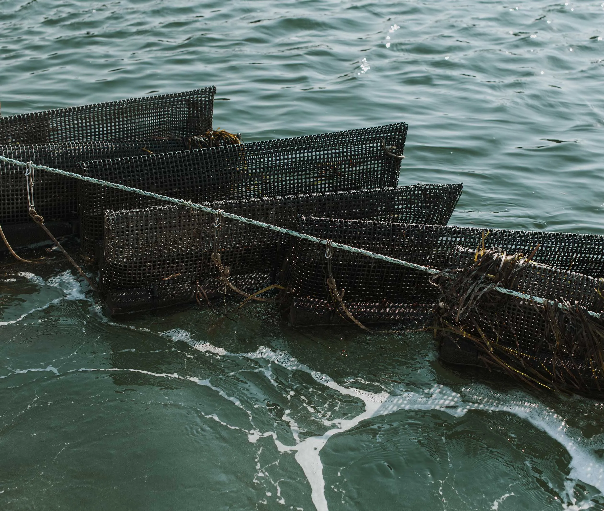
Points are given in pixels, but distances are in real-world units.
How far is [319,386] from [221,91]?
753 cm

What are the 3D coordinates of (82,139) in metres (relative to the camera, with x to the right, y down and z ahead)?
(-2.22, -1.18, 6.55)

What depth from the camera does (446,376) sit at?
16.0 feet

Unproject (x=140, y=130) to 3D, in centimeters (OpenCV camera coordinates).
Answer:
(-170, -131, 681)

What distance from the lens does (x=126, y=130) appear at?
6719 mm

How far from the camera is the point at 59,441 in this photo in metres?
4.14

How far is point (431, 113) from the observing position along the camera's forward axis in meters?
10.7

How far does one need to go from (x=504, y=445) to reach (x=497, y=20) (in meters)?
12.8

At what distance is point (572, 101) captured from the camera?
36.3 ft

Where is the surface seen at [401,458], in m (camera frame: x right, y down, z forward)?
(0.64, 1.30, 4.15)

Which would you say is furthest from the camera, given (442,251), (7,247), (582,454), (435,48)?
(435,48)

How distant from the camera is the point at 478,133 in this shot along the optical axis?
998cm

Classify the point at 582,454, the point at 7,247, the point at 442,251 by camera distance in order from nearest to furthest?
the point at 582,454 < the point at 442,251 < the point at 7,247

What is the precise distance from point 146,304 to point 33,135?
2.29 metres

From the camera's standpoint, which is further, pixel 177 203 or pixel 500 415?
pixel 177 203

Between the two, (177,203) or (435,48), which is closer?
(177,203)

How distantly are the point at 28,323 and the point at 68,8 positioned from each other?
11.4m

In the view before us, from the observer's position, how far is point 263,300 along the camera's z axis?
547 centimetres

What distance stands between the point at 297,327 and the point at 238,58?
8.56 metres

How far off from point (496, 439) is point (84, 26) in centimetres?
1249

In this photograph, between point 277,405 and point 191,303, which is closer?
point 277,405

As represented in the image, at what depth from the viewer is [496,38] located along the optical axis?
45.0 feet

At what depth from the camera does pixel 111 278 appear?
5.22 meters
